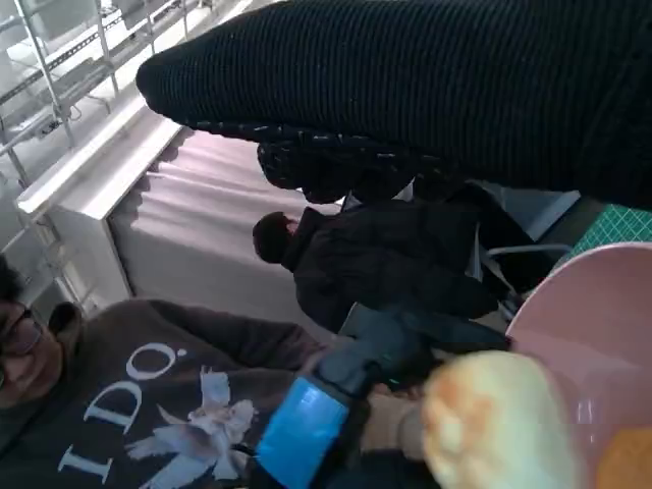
Q1. In three-dimensional space, how far apart are point x=182, y=151 and the bowl at x=600, y=316, in metres? Tell me briefly.
A1. Around 3.7m.

Q2. Straight-line distance, point x=546, y=205 to point x=492, y=305, in metres? Tell me briefly.
A2. Just about 0.8m.

Q3. Depth comparison between point x=546, y=205 and the bowl at x=600, y=316: which is farther? Answer in a sentence.
A3. The more distant is point x=546, y=205.

Q4. What's the range from the camera to point x=182, y=151, in metres? Tell me briefly.
A4. About 3.6m from the camera.

Q5. In the actual world, point x=75, y=232 is how far from point x=185, y=163, in metres? Tell me briefly.
A5. Straight line: 1.0m.

Q6. What's the camera depth reading for point x=114, y=295, in metres? Tell me briefly.
A6. 3.7m.

Q7. Is it point x=75, y=232 or point x=451, y=289 that's farther from the camera? Answer in a sentence.
A7. It would be point x=75, y=232.

